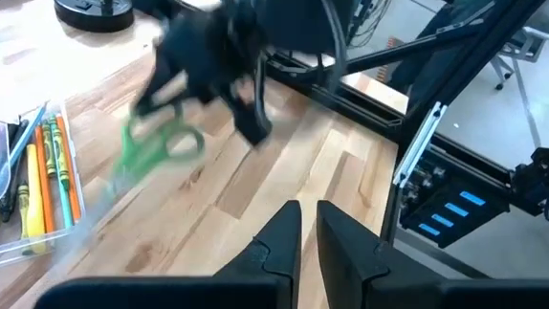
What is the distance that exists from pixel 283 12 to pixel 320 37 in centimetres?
2.9

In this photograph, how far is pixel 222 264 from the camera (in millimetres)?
351

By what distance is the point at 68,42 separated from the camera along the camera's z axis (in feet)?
1.695

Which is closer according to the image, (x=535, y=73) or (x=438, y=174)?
(x=438, y=174)

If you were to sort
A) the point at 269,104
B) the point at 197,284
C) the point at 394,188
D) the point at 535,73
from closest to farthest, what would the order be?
1. the point at 197,284
2. the point at 394,188
3. the point at 269,104
4. the point at 535,73

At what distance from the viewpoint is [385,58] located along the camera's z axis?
19.58 inches

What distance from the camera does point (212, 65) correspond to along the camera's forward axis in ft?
0.803

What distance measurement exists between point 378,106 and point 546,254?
84.33 inches

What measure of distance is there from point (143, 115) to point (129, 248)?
145 mm

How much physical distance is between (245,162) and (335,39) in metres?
0.280

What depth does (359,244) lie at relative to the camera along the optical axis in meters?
0.071

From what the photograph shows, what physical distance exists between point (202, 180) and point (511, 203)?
1.870 ft

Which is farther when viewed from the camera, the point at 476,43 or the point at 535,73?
the point at 535,73

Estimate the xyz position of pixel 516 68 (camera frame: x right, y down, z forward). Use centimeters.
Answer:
(316.5, -112.9, 395.5)

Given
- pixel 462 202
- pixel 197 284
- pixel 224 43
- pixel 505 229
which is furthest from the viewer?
pixel 505 229

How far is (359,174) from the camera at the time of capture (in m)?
0.507

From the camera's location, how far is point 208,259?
0.351 m

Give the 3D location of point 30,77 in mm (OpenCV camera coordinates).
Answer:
(-346, -108, 448)

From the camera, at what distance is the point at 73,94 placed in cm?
45.1

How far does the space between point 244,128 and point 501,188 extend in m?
0.536

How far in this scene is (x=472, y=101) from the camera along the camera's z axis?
3.008m

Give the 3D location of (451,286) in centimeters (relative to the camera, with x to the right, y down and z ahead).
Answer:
(2.1, 1.6, 3.6)

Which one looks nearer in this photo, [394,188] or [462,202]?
[394,188]
